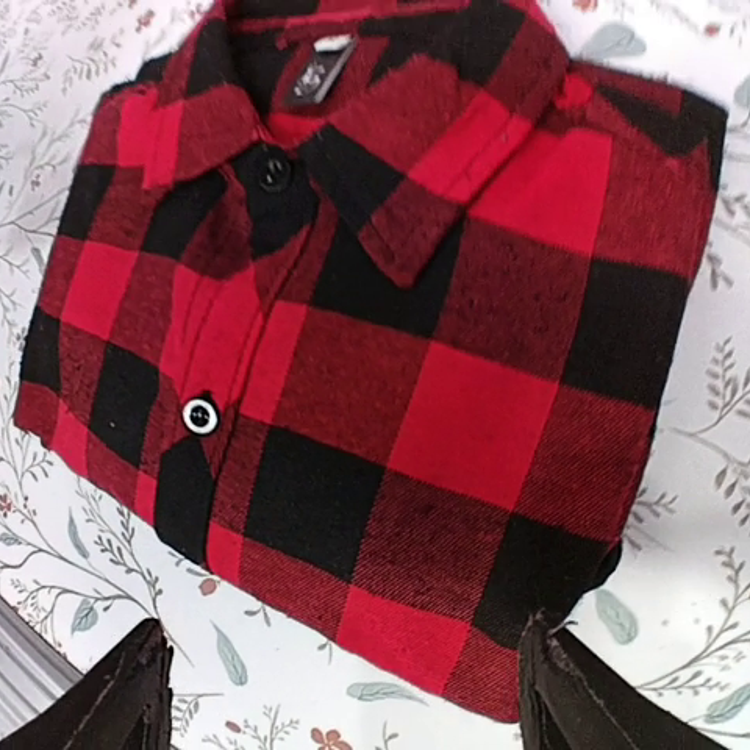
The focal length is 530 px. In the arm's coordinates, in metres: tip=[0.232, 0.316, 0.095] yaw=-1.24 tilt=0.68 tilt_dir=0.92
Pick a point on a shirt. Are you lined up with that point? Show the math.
Shirt: pixel (353, 335)
Spot straight below the gripper: (423, 573)
Error right in the image ≈ -0.018 m
Error up in the image ≈ 0.068 m
Image right, in the arm's axes = (cos(yaw), sin(yaw)) = (cos(-1.24), sin(-1.24)) = (0.325, -0.946)
Image up, in the arm's axes = (-sin(yaw), cos(yaw)) = (0.946, 0.325)
Move = error right × image right + error up × image up = -0.018 × (0.325, -0.946) + 0.068 × (0.946, 0.325) = (0.058, 0.039) m
Goal = tip + move = (0.232, 0.316) + (0.058, 0.039) = (0.290, 0.355) m
Length of the move = √(0.058² + 0.039²) = 0.070 m
Lined up (within 0.02 m)? 0.070 ≥ 0.02, so no
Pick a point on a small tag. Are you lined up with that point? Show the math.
Small tag: pixel (332, 50)
Spot straight below the gripper: (423, 573)
Error right in the image ≈ -0.025 m
Error up in the image ≈ 0.177 m
Image right, in the arm's axes = (cos(yaw), sin(yaw)) = (cos(-1.24), sin(-1.24)) = (0.325, -0.946)
Image up, in the arm's axes = (-sin(yaw), cos(yaw)) = (0.946, 0.325)
Move = error right × image right + error up × image up = -0.025 × (0.325, -0.946) + 0.177 × (0.946, 0.325) = (0.159, 0.081) m
Goal = tip + move = (0.232, 0.316) + (0.159, 0.081) = (0.391, 0.397) m
Length of the move = √(0.159² + 0.081²) = 0.178 m
Lined up (within 0.02 m)? 0.178 ≥ 0.02, so no
